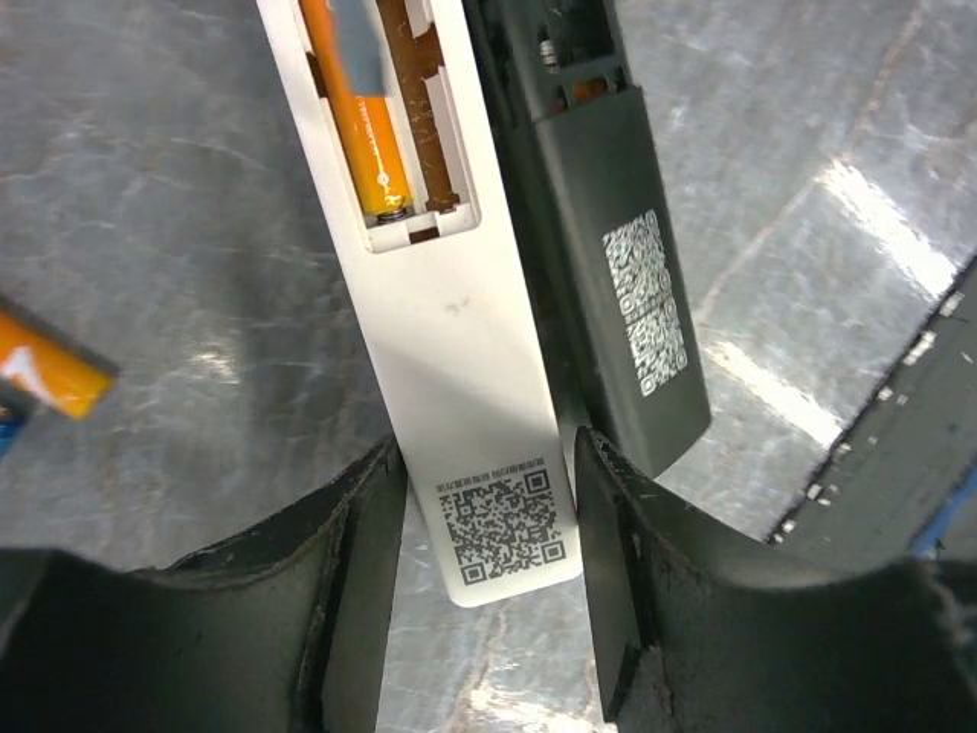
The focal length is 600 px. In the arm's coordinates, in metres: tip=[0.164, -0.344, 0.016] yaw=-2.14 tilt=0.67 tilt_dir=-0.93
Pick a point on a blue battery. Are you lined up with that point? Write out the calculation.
Blue battery: at (11, 419)
Going straight down, the gripper lands at: (488, 446)
Gap right in the image ~ -0.101 m
Gap up in the image ~ 0.016 m
Image right, in the arm's axes = (cos(yaw), sin(yaw)) = (cos(-2.14), sin(-2.14)) = (-0.539, -0.842)
Image up, in the arm's axes = (-sin(yaw), cos(yaw)) = (0.842, -0.539)
Move = gap right * image right + gap up * image up = -0.101 * (-0.539, -0.842) + 0.016 * (0.842, -0.539) = (0.068, 0.076) m
Target = tip + move = (0.164, -0.344) + (0.068, 0.076) = (0.232, -0.268) m
Distance to move = sqrt(0.068**2 + 0.076**2) = 0.102 m
Lined up (within 0.02 m)? 0.102 >= 0.02, so no
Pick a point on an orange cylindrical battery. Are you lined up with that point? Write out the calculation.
Orange cylindrical battery: at (364, 125)
Going straight down, the gripper lands at: (488, 446)
Gap right in the image ~ -0.027 m
Gap up in the image ~ 0.072 m
Image right, in the arm's axes = (cos(yaw), sin(yaw)) = (cos(-2.14), sin(-2.14)) = (-0.539, -0.842)
Image up, in the arm's axes = (-sin(yaw), cos(yaw)) = (0.842, -0.539)
Move = gap right * image right + gap up * image up = -0.027 * (-0.539, -0.842) + 0.072 * (0.842, -0.539) = (0.075, -0.016) m
Target = tip + move = (0.164, -0.344) + (0.075, -0.016) = (0.239, -0.360) m
Distance to move = sqrt(0.075**2 + (-0.016)**2) = 0.077 m
Lined up (within 0.02 m)? 0.077 >= 0.02, so no
